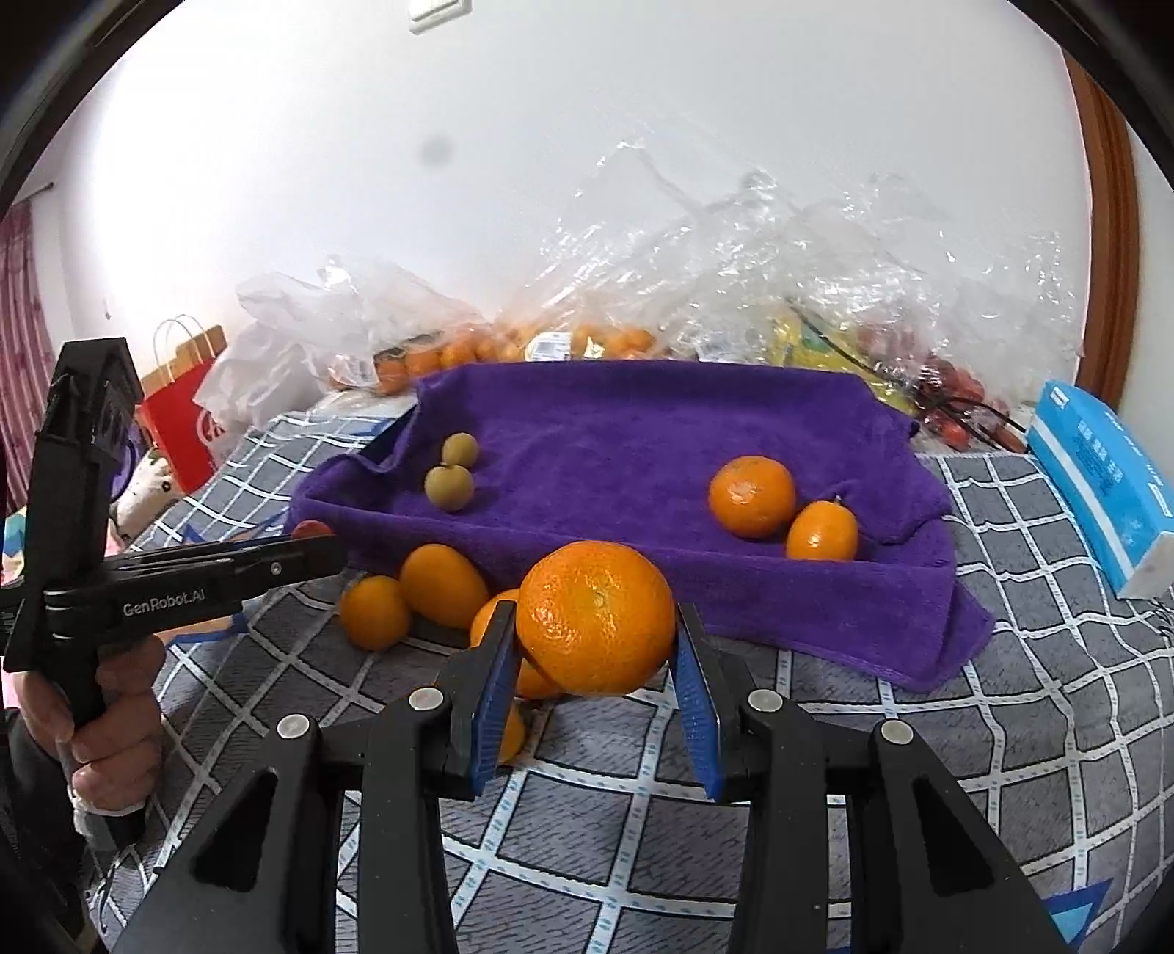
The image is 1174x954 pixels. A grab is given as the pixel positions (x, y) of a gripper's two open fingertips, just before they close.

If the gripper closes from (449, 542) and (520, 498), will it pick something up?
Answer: No

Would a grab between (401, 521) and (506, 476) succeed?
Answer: Yes

